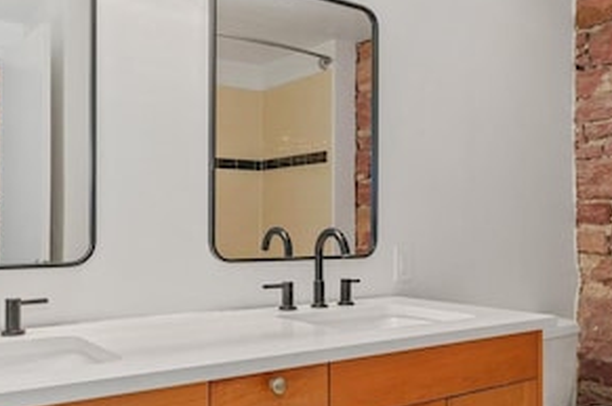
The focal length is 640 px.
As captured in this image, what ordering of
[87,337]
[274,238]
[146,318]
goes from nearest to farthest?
[87,337] → [146,318] → [274,238]

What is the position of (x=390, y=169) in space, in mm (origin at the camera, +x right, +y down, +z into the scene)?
(286, -113, 2252)

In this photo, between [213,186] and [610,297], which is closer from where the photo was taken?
[213,186]

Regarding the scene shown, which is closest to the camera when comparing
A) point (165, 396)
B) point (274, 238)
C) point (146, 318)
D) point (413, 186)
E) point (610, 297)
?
point (165, 396)

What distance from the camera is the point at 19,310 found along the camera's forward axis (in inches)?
56.2

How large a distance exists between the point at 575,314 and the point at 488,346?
1483mm

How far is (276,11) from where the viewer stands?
2.01 metres

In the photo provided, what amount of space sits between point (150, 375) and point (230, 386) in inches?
6.9

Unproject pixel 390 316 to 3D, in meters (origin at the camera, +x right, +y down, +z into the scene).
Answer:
(0.25, 0.35, 1.97)

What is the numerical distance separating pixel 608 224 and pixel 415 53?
1.18 meters

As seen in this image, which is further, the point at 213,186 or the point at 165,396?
the point at 213,186

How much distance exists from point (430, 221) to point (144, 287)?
3.68ft

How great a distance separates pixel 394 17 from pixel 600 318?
62.0 inches

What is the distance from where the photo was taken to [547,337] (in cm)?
242

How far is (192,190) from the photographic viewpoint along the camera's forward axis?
1788 millimetres

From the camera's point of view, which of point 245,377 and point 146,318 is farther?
point 146,318

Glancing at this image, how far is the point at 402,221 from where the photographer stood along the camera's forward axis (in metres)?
2.27

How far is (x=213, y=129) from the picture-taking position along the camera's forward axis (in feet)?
6.01

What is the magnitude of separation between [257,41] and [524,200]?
4.54 feet

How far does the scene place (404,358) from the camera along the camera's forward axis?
1.44 metres

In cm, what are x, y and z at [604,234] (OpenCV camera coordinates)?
(127, 14, 281)

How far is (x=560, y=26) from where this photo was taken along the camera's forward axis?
9.56 ft

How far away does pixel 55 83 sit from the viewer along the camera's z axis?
1593mm
